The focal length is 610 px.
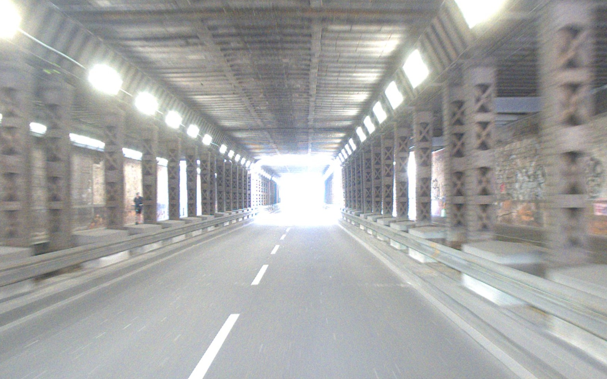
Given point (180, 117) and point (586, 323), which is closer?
point (586, 323)

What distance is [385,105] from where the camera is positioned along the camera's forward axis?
64.9 ft

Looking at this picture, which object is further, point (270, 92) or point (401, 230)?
point (270, 92)

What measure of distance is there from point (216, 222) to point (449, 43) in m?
18.8

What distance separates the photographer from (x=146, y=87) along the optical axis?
56.9 ft

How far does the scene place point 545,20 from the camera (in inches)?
273

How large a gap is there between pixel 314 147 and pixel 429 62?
91.2ft

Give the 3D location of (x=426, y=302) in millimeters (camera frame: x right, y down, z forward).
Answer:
(1850, 1630, 9139)

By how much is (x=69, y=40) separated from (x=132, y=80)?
4010mm

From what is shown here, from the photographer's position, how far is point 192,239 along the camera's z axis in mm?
22116

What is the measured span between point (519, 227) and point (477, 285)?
615 inches

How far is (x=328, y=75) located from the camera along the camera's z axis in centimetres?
1699

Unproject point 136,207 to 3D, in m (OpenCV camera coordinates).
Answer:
(-10.53, 1.10, 38.78)

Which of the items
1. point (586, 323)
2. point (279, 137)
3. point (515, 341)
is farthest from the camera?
point (279, 137)

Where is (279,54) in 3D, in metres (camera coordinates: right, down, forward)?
(-0.58, -3.08, 14.70)

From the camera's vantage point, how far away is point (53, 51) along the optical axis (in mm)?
11230

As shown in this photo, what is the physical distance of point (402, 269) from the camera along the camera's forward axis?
13.2 m

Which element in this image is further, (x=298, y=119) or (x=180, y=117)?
(x=298, y=119)

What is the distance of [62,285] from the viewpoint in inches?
410

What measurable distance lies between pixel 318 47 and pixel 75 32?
16.7 ft

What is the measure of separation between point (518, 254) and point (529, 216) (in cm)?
1803

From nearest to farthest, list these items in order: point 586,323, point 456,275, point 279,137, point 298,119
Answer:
point 586,323 → point 456,275 → point 298,119 → point 279,137

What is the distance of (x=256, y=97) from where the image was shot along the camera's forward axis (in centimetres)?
2064
